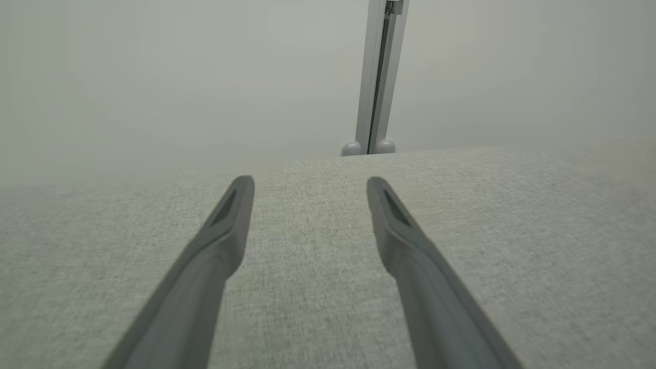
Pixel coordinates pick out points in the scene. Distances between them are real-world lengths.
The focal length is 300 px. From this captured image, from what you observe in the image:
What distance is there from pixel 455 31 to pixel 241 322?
57.5 centimetres

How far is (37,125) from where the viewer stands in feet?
1.501

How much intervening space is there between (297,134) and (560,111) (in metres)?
0.594

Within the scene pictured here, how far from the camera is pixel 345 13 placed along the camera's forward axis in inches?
18.19

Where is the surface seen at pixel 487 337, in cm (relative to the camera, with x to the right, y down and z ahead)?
(3.0, 2.9, 5.8)

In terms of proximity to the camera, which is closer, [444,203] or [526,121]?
[444,203]

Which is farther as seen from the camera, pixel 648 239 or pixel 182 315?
pixel 648 239

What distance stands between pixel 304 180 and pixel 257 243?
3.18 inches

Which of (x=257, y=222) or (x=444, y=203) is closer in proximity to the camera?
(x=257, y=222)

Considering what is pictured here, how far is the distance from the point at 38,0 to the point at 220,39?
25.1 centimetres

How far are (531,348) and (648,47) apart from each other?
88.3 centimetres

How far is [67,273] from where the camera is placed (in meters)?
0.143

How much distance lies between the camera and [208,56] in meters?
0.456

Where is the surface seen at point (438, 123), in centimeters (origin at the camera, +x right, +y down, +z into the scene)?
(23.0, -12.6, 61.6)

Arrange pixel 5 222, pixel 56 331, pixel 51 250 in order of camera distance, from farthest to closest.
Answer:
pixel 5 222
pixel 51 250
pixel 56 331

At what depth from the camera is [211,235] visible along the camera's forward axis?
76 millimetres

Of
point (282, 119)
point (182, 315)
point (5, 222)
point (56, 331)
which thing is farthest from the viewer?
point (282, 119)

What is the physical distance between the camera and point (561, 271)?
0.150 m

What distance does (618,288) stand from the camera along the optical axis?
5.55 inches

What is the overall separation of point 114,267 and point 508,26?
673mm

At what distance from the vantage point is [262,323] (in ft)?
0.406

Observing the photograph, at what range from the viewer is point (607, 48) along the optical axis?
596 millimetres

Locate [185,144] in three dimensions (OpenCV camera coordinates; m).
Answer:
(-0.258, -0.072, 0.527)
